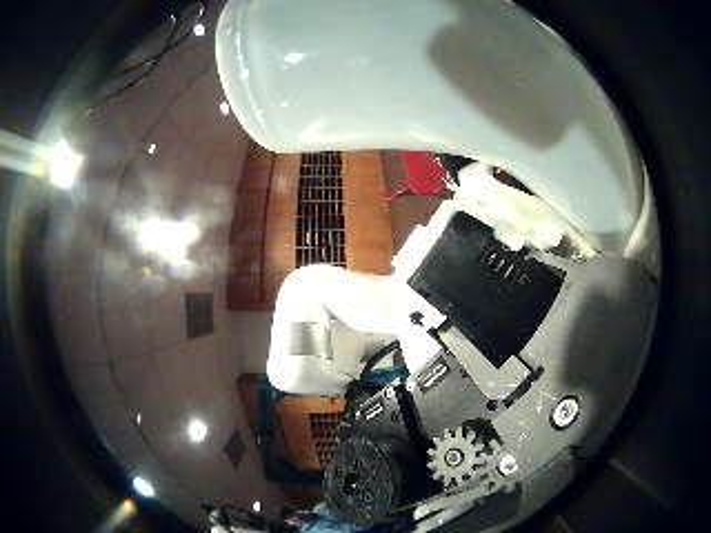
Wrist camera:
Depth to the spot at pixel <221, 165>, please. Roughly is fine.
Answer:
2.14 m
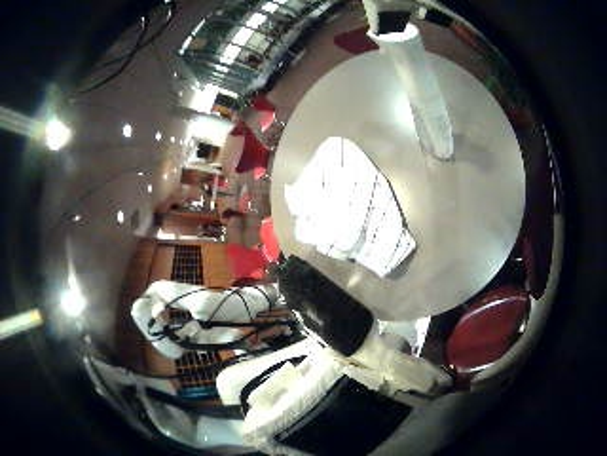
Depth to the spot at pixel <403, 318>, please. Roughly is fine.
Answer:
0.25 m
